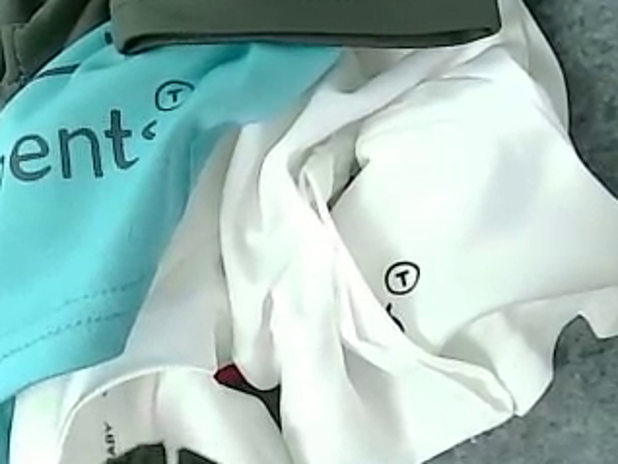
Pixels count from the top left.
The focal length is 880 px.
measured depth of the point at (94,96) - 9 inches
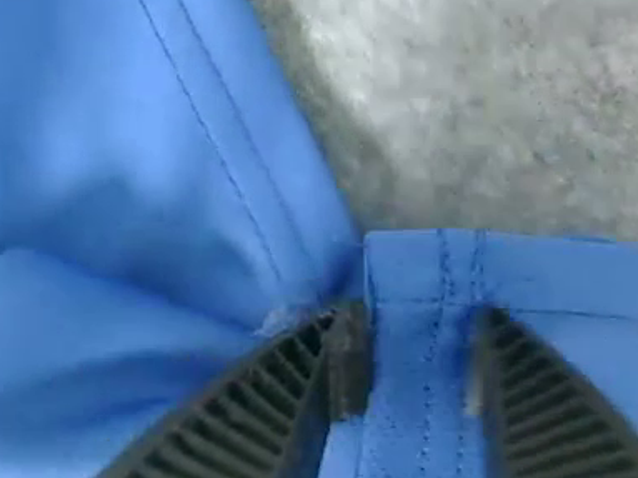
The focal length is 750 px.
measured depth of the point at (475,277) - 5 inches
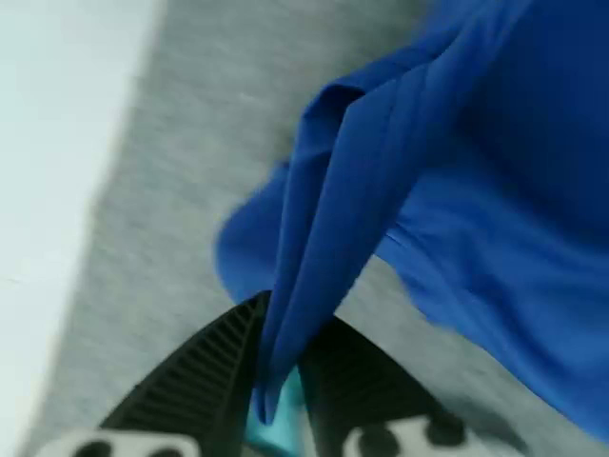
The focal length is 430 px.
measured depth of the point at (481,183) - 7 inches
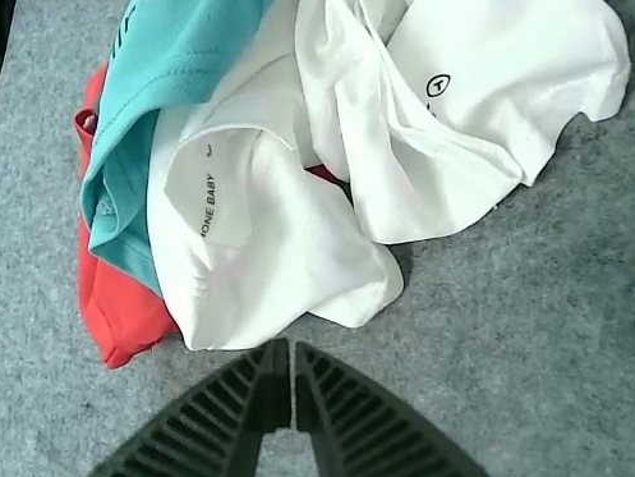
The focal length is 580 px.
measured depth of the point at (345,70) - 9 inches
